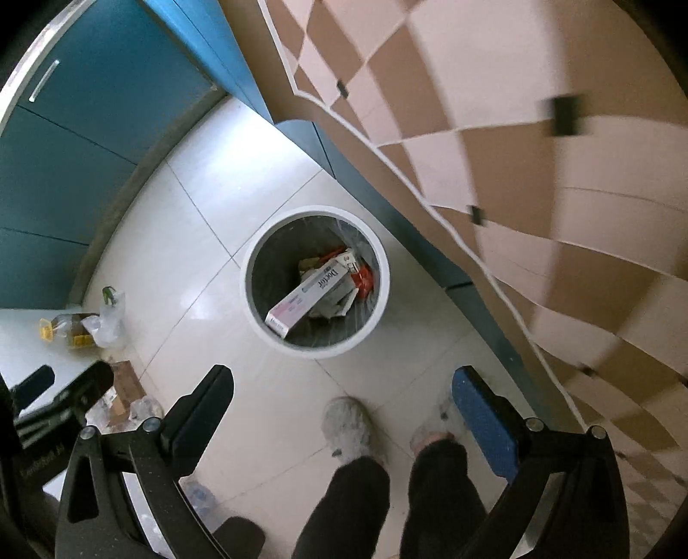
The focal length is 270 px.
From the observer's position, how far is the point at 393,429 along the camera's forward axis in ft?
2.049

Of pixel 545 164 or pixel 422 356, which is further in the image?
pixel 422 356

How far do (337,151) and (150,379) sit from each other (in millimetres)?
977

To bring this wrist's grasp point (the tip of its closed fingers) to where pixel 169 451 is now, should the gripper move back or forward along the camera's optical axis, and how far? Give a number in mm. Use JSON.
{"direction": "back", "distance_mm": 76}

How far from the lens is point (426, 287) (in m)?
0.634

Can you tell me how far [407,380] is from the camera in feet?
2.059

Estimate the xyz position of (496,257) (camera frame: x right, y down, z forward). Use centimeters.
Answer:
(9.0, -1.8, 13.7)

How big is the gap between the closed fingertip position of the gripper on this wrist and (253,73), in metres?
0.244

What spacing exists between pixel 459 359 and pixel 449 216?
560mm

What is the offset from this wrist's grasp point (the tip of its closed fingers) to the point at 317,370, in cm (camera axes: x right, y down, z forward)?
(-7.2, 17.5, 53.0)

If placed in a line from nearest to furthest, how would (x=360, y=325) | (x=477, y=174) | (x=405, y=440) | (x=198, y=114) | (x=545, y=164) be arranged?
(x=545, y=164) < (x=477, y=174) < (x=360, y=325) < (x=405, y=440) < (x=198, y=114)

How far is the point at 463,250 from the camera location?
171mm

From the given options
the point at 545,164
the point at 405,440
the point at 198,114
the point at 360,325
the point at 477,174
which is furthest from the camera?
the point at 198,114

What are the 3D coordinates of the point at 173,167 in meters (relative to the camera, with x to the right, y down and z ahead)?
(-0.659, -0.466, 0.771)

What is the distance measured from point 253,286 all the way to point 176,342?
0.524 meters

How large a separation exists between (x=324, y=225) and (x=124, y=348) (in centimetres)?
98.3

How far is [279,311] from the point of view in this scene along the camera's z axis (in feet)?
1.357

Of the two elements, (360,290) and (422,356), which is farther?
(422,356)

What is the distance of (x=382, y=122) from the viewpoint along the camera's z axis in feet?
0.445

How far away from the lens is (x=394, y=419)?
626mm

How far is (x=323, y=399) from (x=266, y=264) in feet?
1.298

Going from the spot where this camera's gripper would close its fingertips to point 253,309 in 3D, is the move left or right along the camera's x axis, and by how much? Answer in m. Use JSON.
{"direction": "left", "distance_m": 0.154}

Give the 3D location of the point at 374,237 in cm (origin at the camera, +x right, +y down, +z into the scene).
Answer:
(4.5, -7.7, 39.0)

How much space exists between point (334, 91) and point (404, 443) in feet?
2.472

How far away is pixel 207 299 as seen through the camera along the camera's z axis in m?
0.715

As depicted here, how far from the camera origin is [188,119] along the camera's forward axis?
717 mm

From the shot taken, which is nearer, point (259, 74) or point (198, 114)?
point (259, 74)
